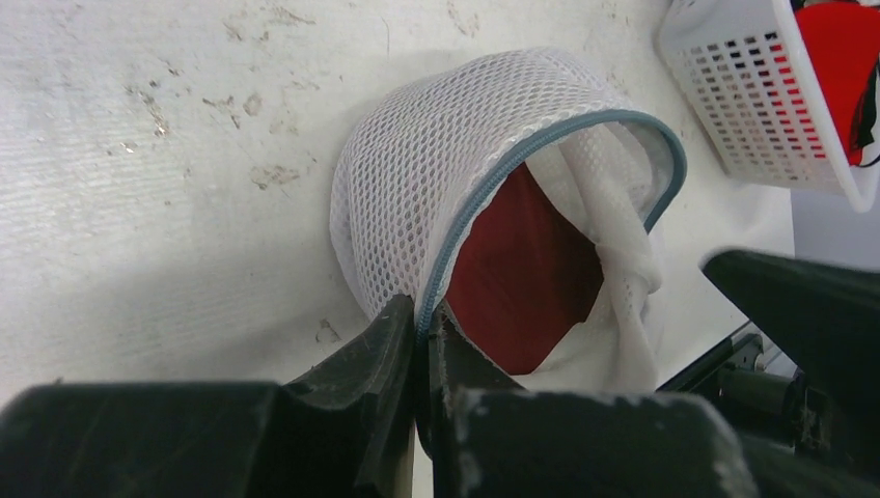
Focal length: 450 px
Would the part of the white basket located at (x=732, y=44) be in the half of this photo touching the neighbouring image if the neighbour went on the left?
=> no
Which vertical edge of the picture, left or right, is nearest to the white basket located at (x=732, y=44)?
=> right
